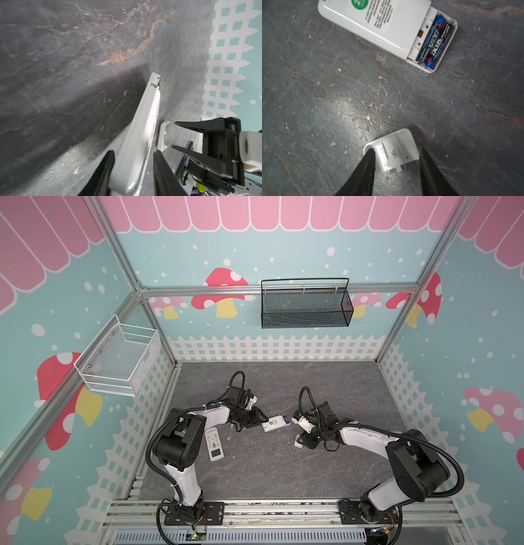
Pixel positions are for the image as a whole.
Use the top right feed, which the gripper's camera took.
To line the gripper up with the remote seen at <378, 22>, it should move 2 centimetres to the left and 10 centimetres up.
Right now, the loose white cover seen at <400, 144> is 3 centimetres from the gripper tips.
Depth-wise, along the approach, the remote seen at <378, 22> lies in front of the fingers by 6 centimetres.
